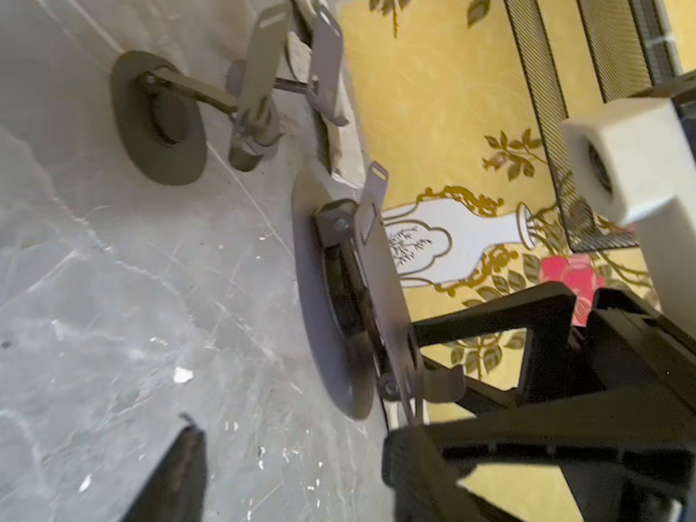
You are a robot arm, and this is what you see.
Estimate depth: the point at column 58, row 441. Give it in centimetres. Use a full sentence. As far as I can tell, the point at column 58, row 441 is 18.7 cm from the camera.
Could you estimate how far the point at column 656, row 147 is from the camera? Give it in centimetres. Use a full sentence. In this image, the depth of the point at column 656, row 147 is roughly 13.9 cm.
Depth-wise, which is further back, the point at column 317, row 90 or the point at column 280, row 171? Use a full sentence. Seen from the camera, of the point at column 317, row 90 and the point at column 280, row 171 the further one is the point at column 280, row 171.
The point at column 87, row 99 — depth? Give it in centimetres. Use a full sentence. The distance from the camera to the point at column 87, row 99 is 21.8 cm.
